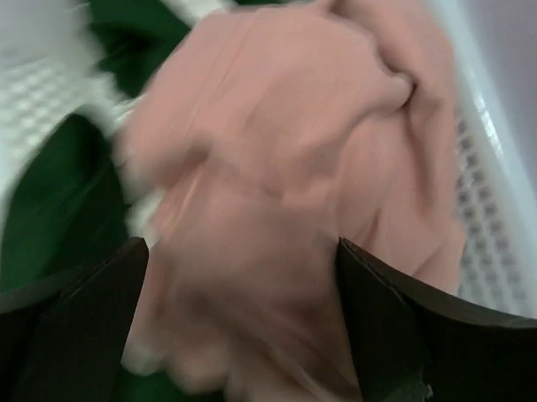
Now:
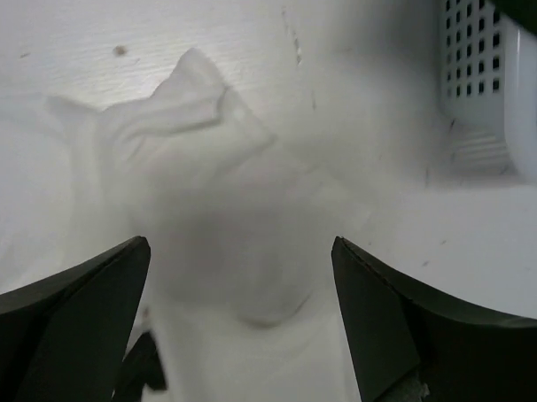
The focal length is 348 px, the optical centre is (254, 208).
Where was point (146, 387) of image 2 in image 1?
out of view
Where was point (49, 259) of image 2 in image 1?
out of view
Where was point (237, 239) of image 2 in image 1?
out of view
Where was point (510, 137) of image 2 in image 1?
out of view
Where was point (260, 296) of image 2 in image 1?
out of view
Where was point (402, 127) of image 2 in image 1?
out of view
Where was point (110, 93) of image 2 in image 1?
out of view
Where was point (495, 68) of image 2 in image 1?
out of view
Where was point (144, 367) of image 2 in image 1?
out of view
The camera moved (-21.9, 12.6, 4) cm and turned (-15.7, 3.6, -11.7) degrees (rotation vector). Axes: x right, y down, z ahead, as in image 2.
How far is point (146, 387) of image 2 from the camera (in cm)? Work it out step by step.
Same point in image 1: out of view, so can't triangulate
Depth ≈ 25.9 cm
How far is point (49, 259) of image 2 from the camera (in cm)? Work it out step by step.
Same point in image 1: out of view, so can't triangulate
Depth ≈ 22.9 cm
